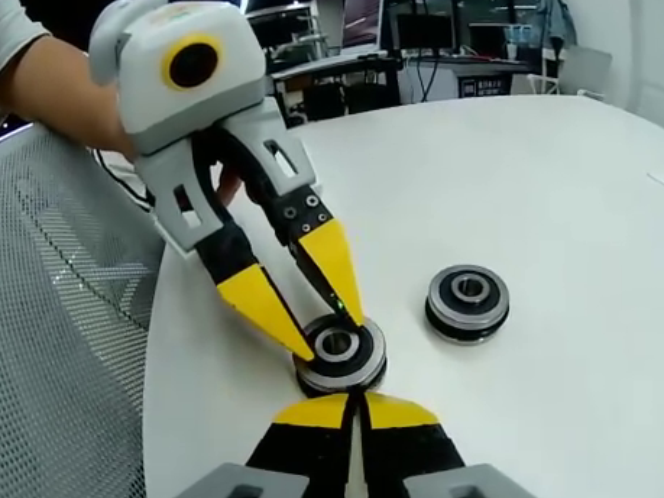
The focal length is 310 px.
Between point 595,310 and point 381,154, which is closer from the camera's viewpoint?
point 595,310

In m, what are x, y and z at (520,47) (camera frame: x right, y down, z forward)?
(1.468, -1.612, 1.690)

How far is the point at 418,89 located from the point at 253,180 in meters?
2.168

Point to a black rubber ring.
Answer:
(466, 326)

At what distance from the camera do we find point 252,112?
0.137 m

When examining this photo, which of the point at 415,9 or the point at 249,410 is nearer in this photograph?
the point at 249,410

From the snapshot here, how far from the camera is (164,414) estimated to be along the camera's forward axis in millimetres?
126

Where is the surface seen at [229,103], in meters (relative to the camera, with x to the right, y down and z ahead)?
(-0.045, -0.063, 0.118)

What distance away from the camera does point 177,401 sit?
0.132 metres

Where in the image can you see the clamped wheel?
(340, 352)

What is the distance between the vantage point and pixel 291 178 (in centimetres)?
13.9

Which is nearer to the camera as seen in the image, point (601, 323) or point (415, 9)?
point (601, 323)

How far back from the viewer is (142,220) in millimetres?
268

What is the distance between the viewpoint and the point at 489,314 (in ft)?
0.406

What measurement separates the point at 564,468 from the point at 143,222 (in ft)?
1.199

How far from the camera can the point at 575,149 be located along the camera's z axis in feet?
1.017

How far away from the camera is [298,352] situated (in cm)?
12.0

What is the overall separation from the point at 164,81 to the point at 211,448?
0.153m

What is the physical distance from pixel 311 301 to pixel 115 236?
0.185 m
